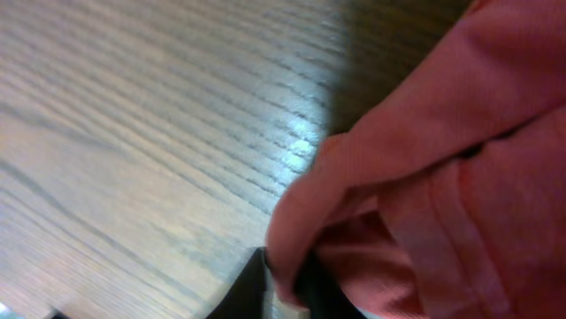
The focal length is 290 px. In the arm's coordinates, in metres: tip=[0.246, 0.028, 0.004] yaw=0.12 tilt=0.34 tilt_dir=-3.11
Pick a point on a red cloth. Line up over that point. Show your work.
Red cloth: at (429, 221)
Going straight down, the gripper lands at: (299, 227)
Error right in the image: about 0.041 m
Error up in the image: about 0.023 m
Image right, in the arm's axes = (cos(yaw), sin(yaw)) = (cos(0.12), sin(0.12)) = (0.993, 0.120)
Image up, in the arm's axes = (-sin(yaw), cos(yaw)) = (-0.120, 0.993)
Move = error right * image right + error up * image up = 0.041 * (0.993, 0.120) + 0.023 * (-0.120, 0.993) = (0.038, 0.028) m
Goal = tip + move = (0.246, 0.028) + (0.038, 0.028) = (0.284, 0.056) m
Length of the move = sqrt(0.038^2 + 0.028^2) = 0.047 m
Already lined up (within 0.02 m)? 0.047 >= 0.02, so no
